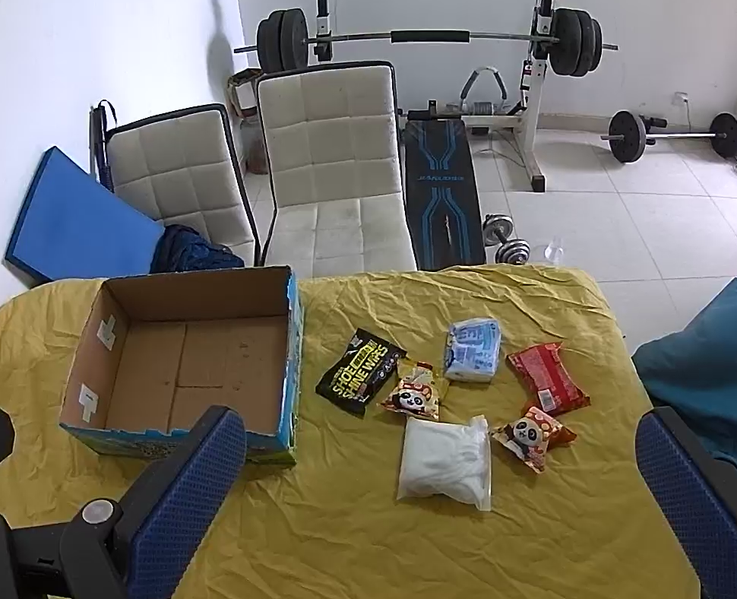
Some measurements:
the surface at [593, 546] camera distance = 0.469 metres
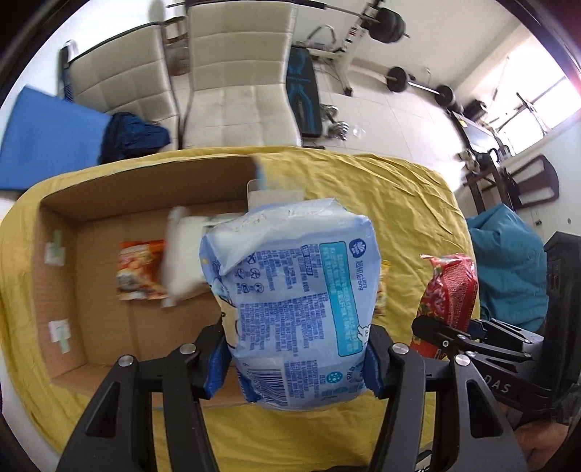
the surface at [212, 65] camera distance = 0.609 metres
